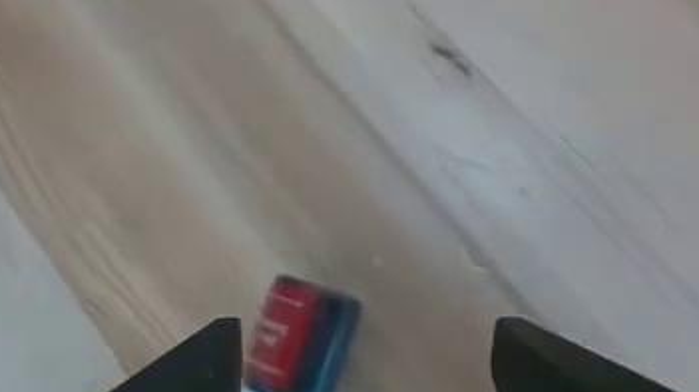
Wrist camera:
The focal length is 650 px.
Centering the claw on the single red bottle located at [291, 359] means moving it 0.013 metres to the left and 0.011 metres down.
The axial distance from the jaws to the single red bottle located at [291, 359] is 0.013 metres.
